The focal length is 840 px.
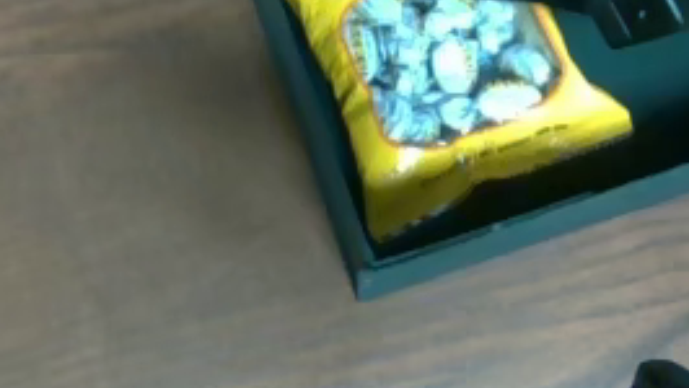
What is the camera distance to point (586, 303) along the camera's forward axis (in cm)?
35.9

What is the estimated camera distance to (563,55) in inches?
13.68

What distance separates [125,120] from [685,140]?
9.51 inches

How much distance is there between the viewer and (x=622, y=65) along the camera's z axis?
14.93 inches

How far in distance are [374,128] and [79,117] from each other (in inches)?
5.50

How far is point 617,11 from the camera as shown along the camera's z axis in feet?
0.884

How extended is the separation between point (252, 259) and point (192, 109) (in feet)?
0.243

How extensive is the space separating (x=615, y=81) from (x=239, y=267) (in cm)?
18.0

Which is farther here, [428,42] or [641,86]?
[641,86]

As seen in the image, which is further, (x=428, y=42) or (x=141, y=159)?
(x=141, y=159)

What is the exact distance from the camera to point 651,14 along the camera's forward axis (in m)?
0.265

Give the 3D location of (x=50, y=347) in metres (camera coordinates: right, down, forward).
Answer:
(-0.127, 0.067, 0.357)

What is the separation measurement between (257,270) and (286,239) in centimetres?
1.8

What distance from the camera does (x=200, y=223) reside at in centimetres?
36.8

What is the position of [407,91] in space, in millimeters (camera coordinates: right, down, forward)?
(24, -42, 345)

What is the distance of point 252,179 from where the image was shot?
1.220 feet

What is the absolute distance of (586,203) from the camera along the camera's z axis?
29.1 centimetres

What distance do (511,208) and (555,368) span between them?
0.065 metres

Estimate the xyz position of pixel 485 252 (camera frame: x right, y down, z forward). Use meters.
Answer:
(0.049, 0.020, 0.315)

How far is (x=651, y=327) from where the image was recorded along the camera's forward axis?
1.170 feet
